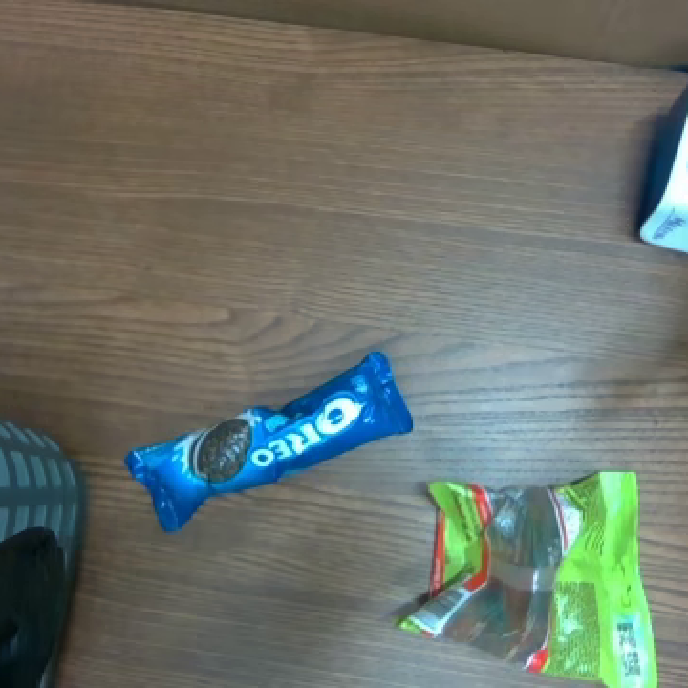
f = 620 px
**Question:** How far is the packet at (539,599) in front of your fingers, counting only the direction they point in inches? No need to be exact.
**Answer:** About 8 inches

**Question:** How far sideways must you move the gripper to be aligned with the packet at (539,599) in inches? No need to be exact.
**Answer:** Right: 4 inches

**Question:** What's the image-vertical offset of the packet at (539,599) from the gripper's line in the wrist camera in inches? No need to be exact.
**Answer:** Down: 9 inches

